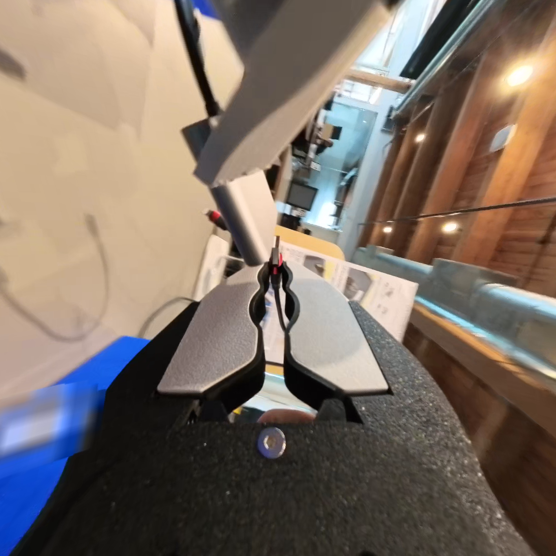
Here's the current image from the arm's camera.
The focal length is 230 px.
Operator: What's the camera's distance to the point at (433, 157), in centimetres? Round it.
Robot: It's roughly 491 cm from the lens.
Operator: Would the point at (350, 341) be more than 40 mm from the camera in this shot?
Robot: Yep
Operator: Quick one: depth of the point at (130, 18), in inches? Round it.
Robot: It's roughly 8 in from the lens.
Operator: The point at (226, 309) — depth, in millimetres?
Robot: About 91 mm.
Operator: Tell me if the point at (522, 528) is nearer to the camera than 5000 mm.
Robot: Yep
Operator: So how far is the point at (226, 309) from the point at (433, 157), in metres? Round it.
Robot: ~6.37 m
